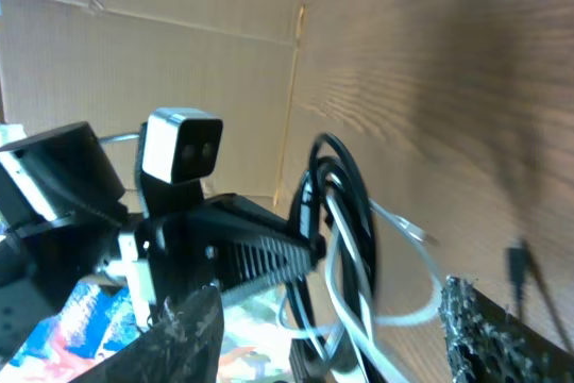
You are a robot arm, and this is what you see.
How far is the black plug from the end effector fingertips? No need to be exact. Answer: 7 inches
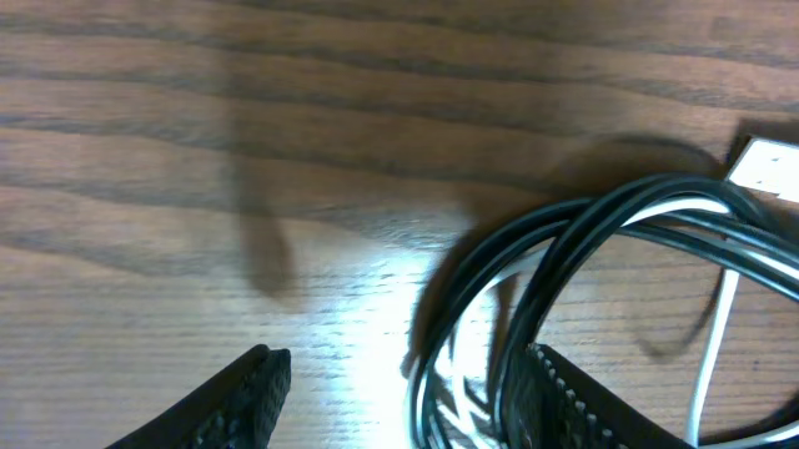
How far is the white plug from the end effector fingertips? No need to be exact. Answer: 4 inches
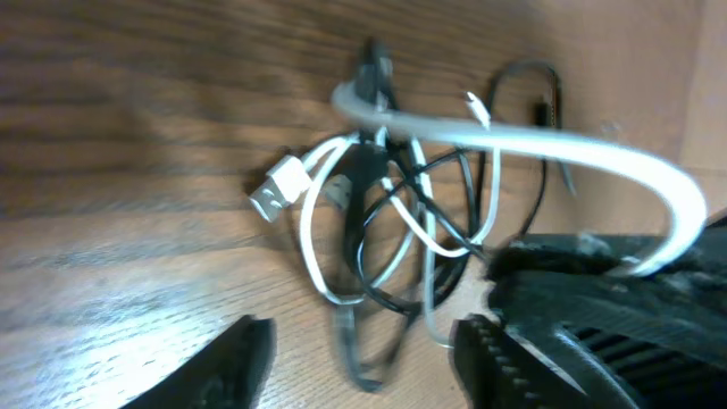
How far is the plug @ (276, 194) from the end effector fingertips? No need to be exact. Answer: 3 inches
